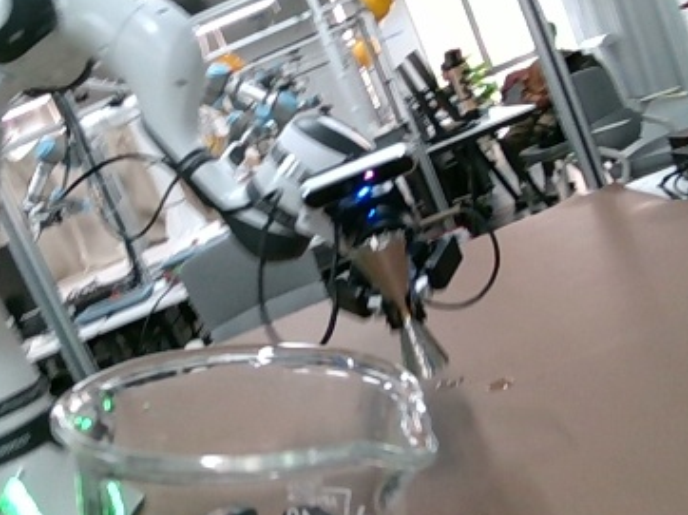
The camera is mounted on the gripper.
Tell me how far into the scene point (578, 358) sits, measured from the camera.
The depth is 0.824 m.
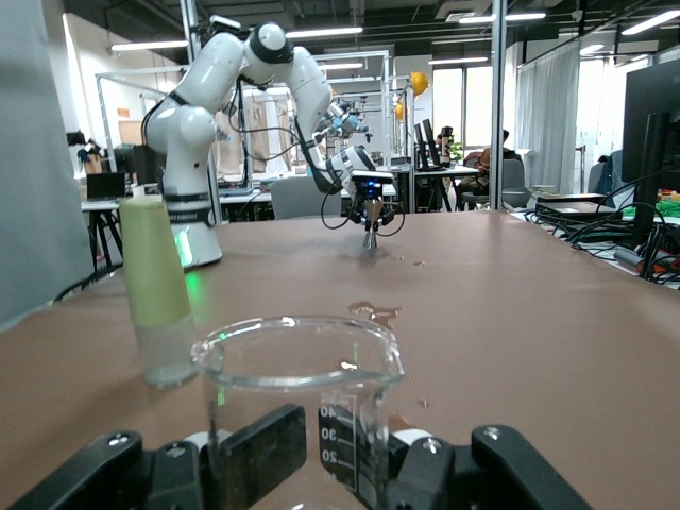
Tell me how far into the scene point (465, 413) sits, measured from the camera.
The depth is 0.441 m.
